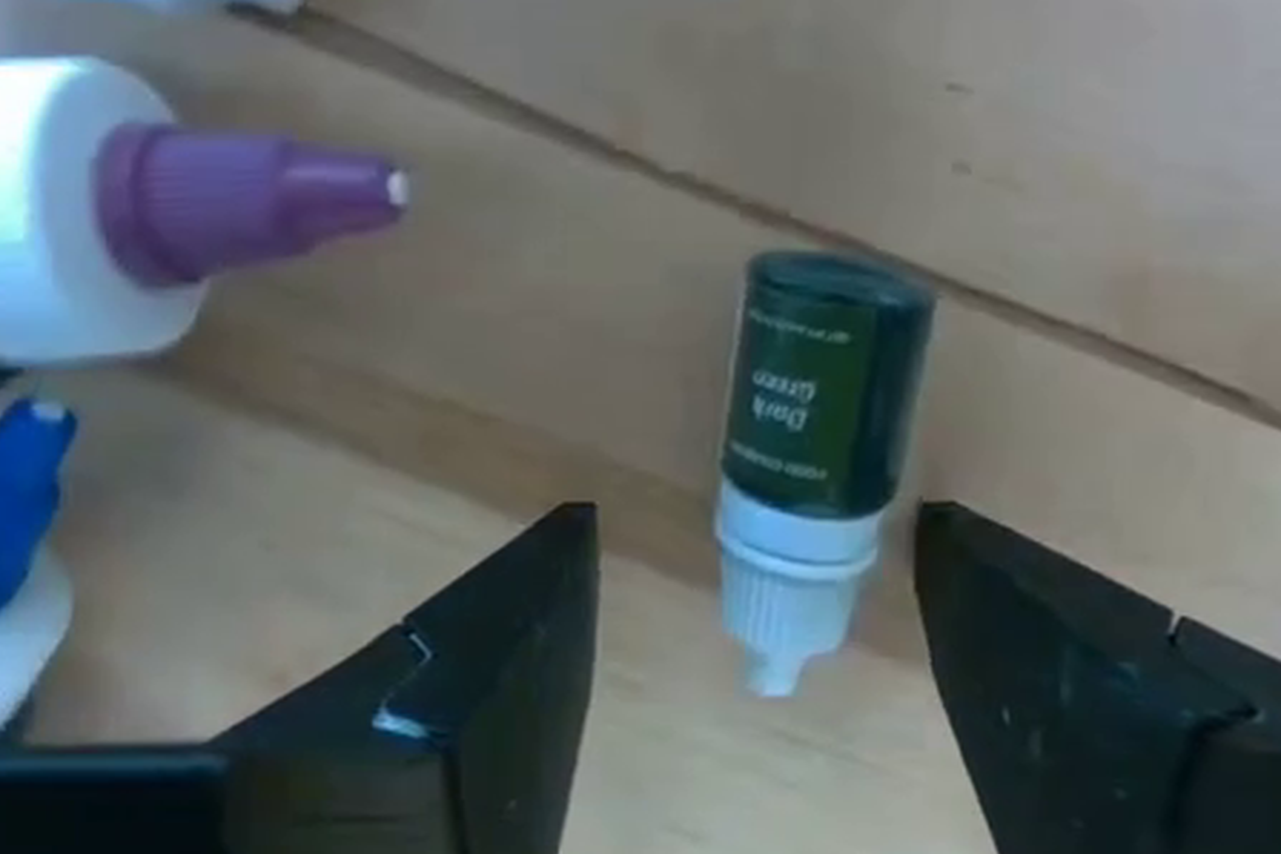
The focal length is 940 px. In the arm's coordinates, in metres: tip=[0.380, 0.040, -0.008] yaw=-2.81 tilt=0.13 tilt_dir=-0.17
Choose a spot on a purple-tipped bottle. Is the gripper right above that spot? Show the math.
Purple-tipped bottle: pixel (32, 210)
Where the gripper would land: (781, 554)
Gap right in the image ~ -0.065 m
Gap up in the image ~ 0.041 m
Image right, in the arm's axes = (cos(yaw), sin(yaw)) = (cos(-2.81), sin(-2.81)) = (-0.946, -0.326)
Image up, in the arm's axes = (-sin(yaw), cos(yaw)) = (0.326, -0.946)
Move = gap right * image right + gap up * image up = -0.065 * (-0.946, -0.326) + 0.041 * (0.326, -0.946) = (0.075, -0.018) m
Target = tip + move = (0.380, 0.040) + (0.075, -0.018) = (0.455, 0.022) m
Distance to move = sqrt(0.075**2 + (-0.018)**2) = 0.077 m
Lined up (within 0.02 m)? 0.077 >= 0.02, so no
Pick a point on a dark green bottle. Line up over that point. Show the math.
Dark green bottle: pixel (826, 399)
Where the gripper would land: (781, 554)
Gap right in the image ~ 0.004 m
Gap up in the image ~ 0.023 m
Image right, in the arm's axes = (cos(yaw), sin(yaw)) = (cos(-2.81), sin(-2.81)) = (-0.946, -0.326)
Image up, in the arm's axes = (-sin(yaw), cos(yaw)) = (0.326, -0.946)
Move = gap right * image right + gap up * image up = 0.004 * (-0.946, -0.326) + 0.023 * (0.326, -0.946) = (0.004, -0.023) m
Target = tip + move = (0.380, 0.040) + (0.004, -0.023) = (0.384, 0.017) m
Distance to move = sqrt(0.004**2 + (-0.023)**2) = 0.023 m
Lined up before moving (within 0.02 m)? 0.023 >= 0.02, so no
